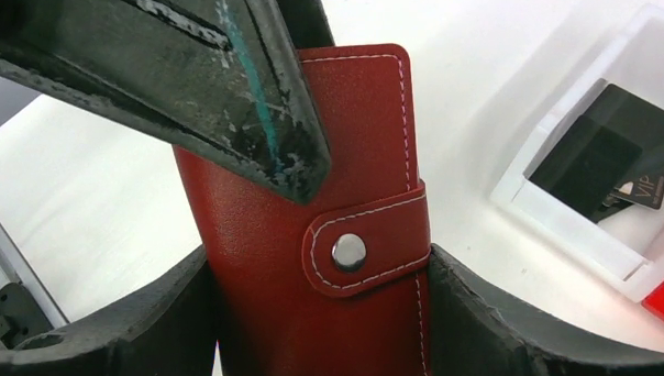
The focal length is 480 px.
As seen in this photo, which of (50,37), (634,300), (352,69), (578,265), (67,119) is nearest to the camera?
(50,37)

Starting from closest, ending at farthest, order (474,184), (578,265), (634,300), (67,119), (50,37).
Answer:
(50,37) → (634,300) → (578,265) → (474,184) → (67,119)

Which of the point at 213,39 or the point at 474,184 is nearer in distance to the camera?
the point at 213,39

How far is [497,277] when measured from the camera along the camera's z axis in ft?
1.18

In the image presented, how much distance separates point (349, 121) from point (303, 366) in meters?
0.06

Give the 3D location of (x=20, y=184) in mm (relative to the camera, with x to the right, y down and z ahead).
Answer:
(-304, -4, 457)

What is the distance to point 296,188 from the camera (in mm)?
105

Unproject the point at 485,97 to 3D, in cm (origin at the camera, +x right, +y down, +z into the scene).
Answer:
(13.8, -8.1, 42.9)

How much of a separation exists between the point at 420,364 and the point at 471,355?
0.105 feet

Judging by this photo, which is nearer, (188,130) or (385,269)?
(188,130)

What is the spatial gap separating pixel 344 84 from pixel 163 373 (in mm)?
74

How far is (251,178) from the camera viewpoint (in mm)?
103

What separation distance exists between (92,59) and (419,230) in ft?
0.28

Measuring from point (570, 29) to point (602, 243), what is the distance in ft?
0.75

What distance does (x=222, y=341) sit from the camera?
0.13 m

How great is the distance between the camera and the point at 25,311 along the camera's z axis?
390mm

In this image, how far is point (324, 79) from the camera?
0.11 metres

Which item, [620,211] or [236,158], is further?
[620,211]

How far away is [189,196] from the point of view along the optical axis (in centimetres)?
12.0

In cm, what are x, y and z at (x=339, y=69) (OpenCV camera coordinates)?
(0.2, -2.8, 11.3)

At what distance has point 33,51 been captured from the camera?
0.09 meters

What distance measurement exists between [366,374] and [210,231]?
0.05 m

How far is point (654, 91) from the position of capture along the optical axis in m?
0.39
